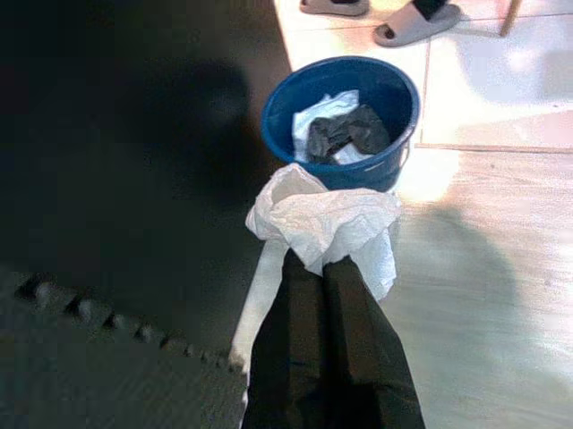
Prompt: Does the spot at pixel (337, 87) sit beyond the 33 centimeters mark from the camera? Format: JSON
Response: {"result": true}

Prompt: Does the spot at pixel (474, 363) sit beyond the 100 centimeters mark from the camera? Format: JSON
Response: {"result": false}

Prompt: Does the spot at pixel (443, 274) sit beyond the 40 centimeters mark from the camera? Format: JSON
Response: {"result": true}

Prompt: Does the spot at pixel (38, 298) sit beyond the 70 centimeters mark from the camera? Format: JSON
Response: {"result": false}

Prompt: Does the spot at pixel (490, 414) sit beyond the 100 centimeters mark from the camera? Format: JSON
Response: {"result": false}

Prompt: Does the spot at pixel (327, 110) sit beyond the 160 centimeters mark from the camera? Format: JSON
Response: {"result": false}

